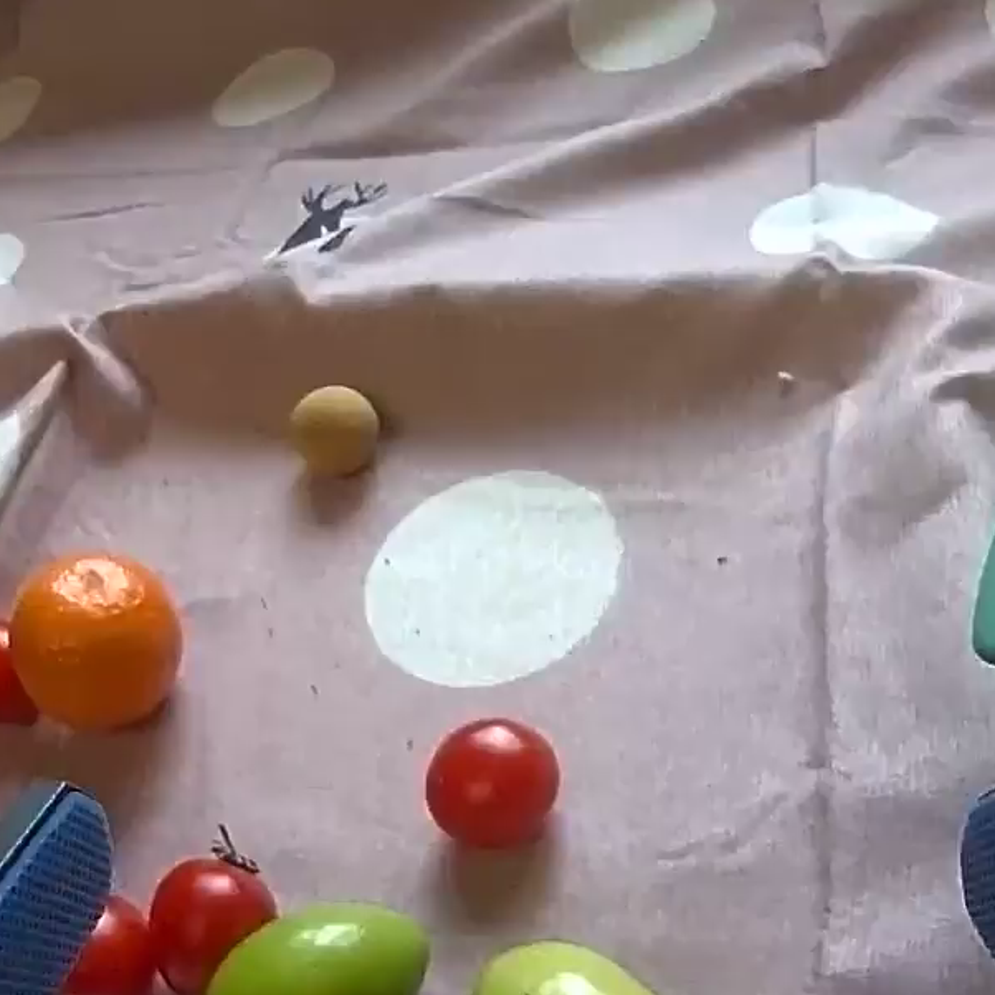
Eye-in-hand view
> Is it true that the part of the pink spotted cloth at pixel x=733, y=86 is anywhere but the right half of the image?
no
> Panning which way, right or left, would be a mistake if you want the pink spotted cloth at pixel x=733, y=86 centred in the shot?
left
